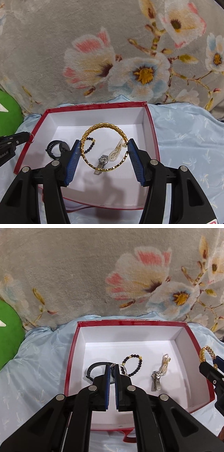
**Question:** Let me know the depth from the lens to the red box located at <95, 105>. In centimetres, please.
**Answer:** approx. 29.6cm

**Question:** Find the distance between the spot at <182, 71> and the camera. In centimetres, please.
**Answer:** approx. 28.2cm

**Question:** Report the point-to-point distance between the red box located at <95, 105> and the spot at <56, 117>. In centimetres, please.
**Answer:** approx. 16.2cm

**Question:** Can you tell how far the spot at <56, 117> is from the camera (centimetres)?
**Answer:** approx. 34.1cm

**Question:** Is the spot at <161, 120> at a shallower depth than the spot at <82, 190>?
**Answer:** no

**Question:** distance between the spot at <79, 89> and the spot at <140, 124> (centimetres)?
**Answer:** approx. 24.2cm

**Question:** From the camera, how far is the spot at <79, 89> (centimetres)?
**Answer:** approx. 36.4cm

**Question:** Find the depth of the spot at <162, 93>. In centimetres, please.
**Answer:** approx. 36.9cm

